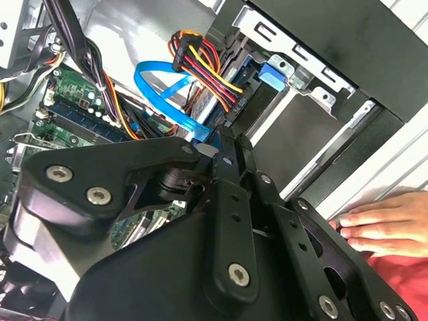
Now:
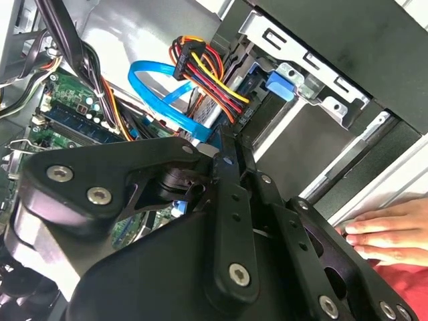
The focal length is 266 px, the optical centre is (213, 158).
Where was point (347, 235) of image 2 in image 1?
[342, 227]
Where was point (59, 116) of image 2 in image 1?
[62, 110]
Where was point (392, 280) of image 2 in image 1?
[387, 275]
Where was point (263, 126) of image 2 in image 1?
[256, 116]
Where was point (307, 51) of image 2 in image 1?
[295, 43]
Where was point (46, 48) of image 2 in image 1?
[49, 44]
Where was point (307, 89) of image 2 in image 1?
[298, 80]
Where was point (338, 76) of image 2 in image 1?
[325, 67]
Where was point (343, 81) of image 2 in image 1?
[330, 72]
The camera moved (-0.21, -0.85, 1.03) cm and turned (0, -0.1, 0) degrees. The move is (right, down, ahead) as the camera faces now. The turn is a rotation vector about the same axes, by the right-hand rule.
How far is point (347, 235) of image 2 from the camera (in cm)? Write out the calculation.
In image 1: (342, 227)
Lens distortion: small
With the camera's turn undone = (342, 227) rotated by (0, 0.1, 0) degrees = (343, 227)
Disparity in y = 227 - 235 = -8 px, too small to triangulate
Depth ≈ 40.6 cm
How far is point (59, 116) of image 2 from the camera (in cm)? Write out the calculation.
In image 1: (62, 110)
Lens distortion: small
With the camera's turn undone = (62, 110) rotated by (0, 0.1, 0) degrees = (63, 110)
Disparity in y = 110 - 116 = -6 px, too small to triangulate
Depth ≈ 28.8 cm
